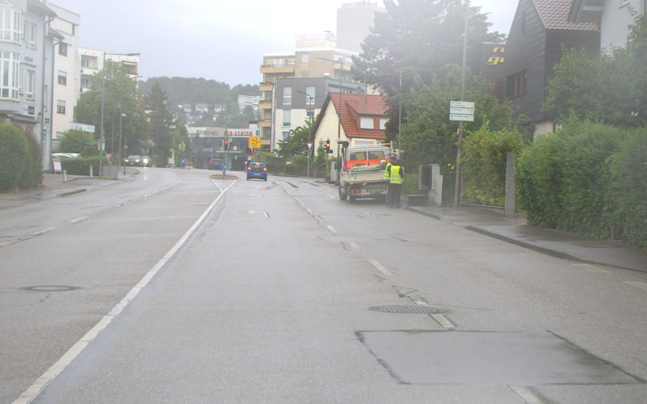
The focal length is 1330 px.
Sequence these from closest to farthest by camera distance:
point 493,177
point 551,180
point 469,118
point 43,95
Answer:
point 551,180
point 493,177
point 469,118
point 43,95

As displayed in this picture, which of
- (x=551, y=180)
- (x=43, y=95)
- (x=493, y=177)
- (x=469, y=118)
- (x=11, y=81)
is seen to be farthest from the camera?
(x=43, y=95)

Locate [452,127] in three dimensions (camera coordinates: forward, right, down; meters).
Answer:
(49.95, 4.84, -2.78)

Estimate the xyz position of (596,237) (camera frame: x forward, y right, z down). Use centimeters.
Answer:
(2707, 553, 72)

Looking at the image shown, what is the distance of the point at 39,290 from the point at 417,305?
4.58 meters

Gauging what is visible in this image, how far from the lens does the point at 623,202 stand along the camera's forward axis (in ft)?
85.2

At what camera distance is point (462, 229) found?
102ft

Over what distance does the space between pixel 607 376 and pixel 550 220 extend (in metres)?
21.6

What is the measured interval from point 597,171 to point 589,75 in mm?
4559

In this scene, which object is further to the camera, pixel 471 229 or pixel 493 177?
pixel 493 177

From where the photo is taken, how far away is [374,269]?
64.1ft

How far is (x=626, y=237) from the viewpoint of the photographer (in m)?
26.0

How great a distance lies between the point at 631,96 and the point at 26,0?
48837 millimetres

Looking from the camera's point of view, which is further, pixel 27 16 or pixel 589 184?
pixel 27 16

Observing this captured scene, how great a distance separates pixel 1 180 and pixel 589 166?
3498cm

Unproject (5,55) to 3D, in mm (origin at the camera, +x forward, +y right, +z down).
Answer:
(69191, -16509, -7580)

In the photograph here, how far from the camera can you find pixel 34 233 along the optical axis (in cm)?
2754

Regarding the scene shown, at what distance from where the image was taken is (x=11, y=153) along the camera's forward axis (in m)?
56.0

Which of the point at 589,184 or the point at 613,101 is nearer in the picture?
the point at 589,184

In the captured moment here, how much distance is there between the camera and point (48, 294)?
15.4m

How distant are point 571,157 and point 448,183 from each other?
2170 centimetres

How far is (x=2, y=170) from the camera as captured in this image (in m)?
56.0

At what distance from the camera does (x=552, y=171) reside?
29.0 meters
